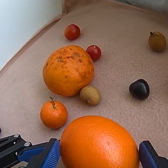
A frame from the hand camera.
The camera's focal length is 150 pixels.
Input: Teleop here, how wide is the brown longan @ 90,95 so I can set the jaws?
Output: 1.1 inches
Input: Out of the smooth big orange @ 100,155 and the brown longan @ 90,95, which is closer in?
Output: the smooth big orange
